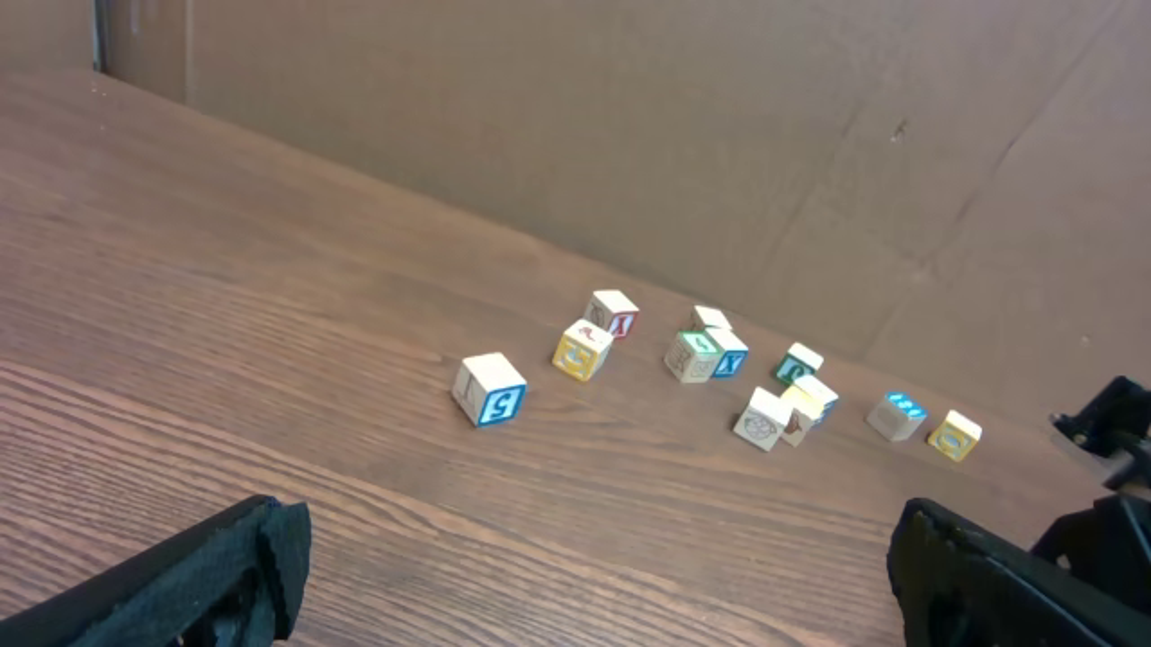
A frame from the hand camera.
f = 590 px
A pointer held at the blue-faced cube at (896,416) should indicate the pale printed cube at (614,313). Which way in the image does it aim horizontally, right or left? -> Left.
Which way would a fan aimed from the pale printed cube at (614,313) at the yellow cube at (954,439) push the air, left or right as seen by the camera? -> Right.
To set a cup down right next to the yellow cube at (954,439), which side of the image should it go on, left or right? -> Right.
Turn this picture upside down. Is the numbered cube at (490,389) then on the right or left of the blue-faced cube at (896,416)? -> Right.
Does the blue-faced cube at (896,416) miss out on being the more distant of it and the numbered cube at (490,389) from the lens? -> No.
